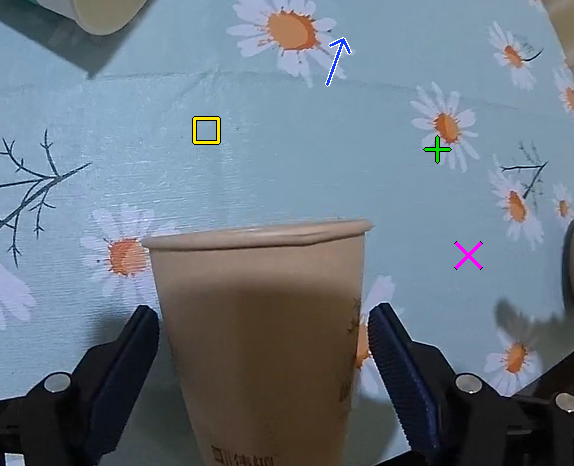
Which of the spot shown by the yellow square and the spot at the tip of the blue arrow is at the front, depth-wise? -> spot shown by the yellow square
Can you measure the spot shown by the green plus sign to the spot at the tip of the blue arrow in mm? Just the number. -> 80
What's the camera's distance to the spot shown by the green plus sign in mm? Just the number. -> 191
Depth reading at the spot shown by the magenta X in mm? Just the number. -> 191
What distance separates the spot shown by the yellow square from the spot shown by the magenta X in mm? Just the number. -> 155
